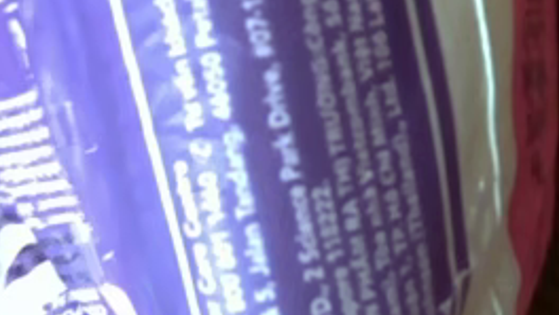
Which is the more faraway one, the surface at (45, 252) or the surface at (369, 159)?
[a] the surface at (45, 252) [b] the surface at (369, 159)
a
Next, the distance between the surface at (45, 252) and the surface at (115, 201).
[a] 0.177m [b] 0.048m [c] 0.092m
b
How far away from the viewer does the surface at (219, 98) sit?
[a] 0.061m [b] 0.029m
a
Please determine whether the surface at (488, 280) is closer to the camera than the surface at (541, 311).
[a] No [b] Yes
b
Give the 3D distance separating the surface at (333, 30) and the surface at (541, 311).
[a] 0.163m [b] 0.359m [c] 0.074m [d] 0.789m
c
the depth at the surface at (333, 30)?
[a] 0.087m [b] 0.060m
b
